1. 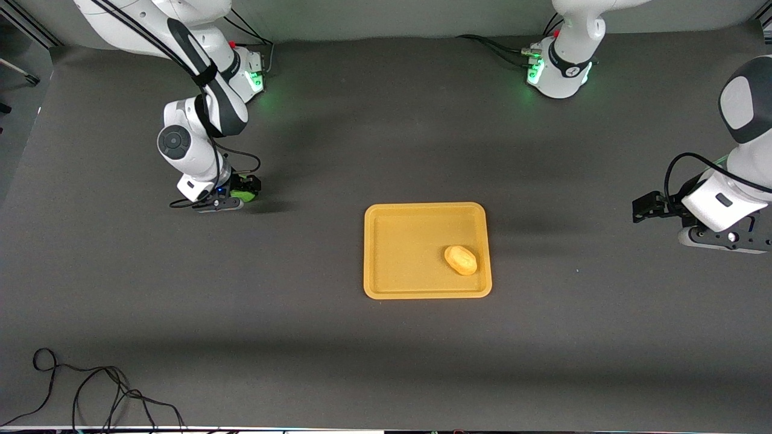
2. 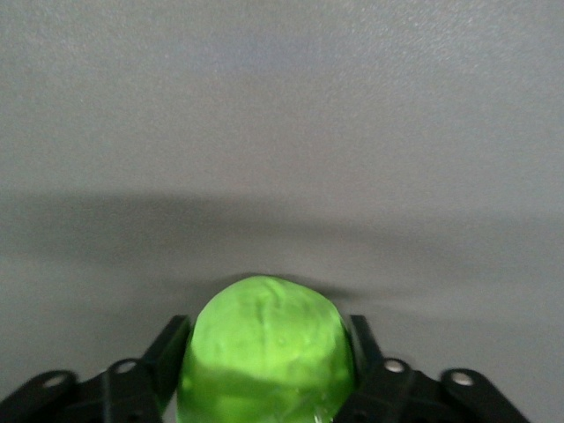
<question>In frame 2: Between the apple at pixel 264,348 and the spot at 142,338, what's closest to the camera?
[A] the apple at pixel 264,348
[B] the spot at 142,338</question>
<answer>[A] the apple at pixel 264,348</answer>
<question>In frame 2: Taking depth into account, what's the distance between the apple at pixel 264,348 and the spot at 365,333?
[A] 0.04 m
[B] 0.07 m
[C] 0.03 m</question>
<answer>[A] 0.04 m</answer>
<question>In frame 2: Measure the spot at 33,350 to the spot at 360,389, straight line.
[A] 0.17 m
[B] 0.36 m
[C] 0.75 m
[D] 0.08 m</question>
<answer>[A] 0.17 m</answer>
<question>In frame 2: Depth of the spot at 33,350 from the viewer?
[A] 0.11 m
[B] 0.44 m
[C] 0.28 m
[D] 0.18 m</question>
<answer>[D] 0.18 m</answer>
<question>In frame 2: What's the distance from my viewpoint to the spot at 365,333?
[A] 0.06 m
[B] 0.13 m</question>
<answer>[B] 0.13 m</answer>
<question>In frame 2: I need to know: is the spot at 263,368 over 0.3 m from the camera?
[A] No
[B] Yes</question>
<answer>[A] No</answer>
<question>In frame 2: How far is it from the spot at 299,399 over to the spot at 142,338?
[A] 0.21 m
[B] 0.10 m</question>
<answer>[B] 0.10 m</answer>
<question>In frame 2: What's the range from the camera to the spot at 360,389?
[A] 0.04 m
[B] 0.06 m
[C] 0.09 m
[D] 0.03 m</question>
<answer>[C] 0.09 m</answer>
